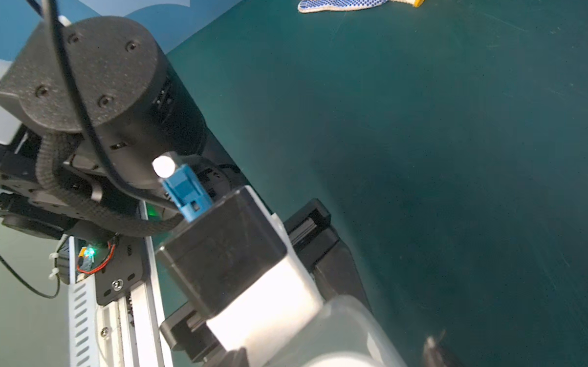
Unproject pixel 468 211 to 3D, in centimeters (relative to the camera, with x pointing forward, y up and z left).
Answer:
(31.2, -2.6, -17.6)

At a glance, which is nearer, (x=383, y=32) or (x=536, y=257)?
(x=536, y=257)

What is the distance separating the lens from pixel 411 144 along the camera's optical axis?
36.6 cm

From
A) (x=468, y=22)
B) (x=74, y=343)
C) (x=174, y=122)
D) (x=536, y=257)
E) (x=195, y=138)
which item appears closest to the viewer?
(x=174, y=122)

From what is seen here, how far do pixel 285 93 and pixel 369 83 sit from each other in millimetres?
122

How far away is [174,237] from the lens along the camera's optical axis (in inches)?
4.63

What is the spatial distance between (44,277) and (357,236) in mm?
448

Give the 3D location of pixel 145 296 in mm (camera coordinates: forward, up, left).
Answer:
(422, -128, 177)

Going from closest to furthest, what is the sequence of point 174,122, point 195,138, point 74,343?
point 174,122
point 195,138
point 74,343

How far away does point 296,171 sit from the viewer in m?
0.413

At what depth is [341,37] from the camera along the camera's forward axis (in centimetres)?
47.8

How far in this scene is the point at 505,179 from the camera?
0.309 m

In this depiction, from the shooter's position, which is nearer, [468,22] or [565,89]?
[565,89]

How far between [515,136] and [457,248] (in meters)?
0.129

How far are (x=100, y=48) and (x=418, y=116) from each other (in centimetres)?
31.7

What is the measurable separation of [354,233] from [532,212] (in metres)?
0.172

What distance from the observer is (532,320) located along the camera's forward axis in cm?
25.7

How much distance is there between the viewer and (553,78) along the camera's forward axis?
0.329 meters

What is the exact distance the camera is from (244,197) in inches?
4.79

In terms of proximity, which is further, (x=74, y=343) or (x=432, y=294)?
(x=74, y=343)

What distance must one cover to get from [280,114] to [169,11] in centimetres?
32.3

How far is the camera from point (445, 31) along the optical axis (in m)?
0.410

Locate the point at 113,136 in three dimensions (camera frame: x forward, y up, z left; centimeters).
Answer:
(16.7, 2.1, 8.4)
